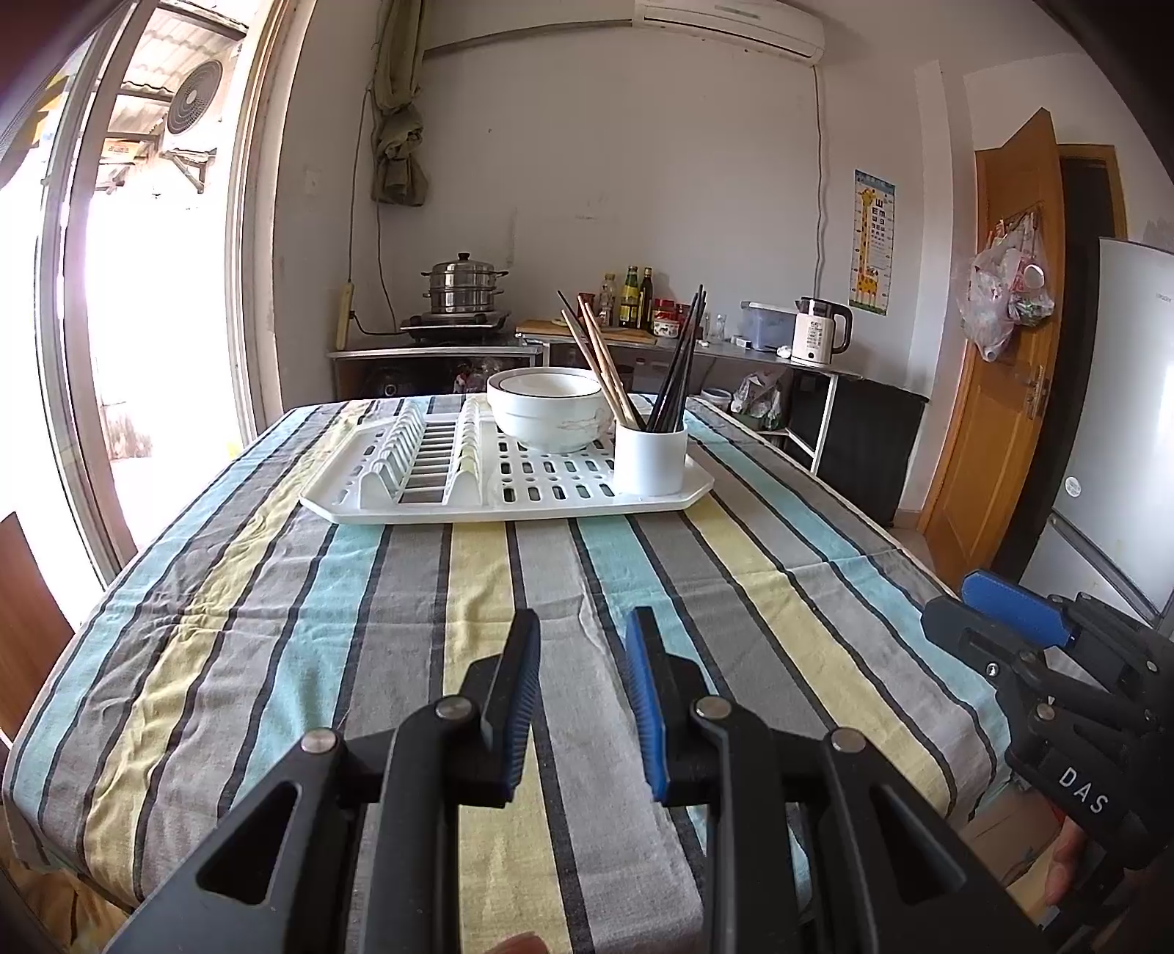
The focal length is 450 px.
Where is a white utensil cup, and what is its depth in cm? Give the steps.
Position in the image: (650, 461)
Edges: (615, 457), (684, 465)
Size in the image = sqrt((684 - 615)^2 + (465 - 457)^2) = 69 px
Real size: about 6.4 cm
Distance = focal length * real size / size in the image = 450 * 6.4 / 69 = 41.7 cm
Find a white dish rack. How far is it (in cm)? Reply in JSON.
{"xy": [413, 465], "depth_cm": 45.8}
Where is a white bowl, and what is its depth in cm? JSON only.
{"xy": [552, 409], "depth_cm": 44.5}
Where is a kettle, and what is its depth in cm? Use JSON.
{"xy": [817, 316], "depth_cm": 126.5}
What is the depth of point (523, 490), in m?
0.416
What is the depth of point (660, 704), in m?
0.078
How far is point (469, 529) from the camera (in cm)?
36.0
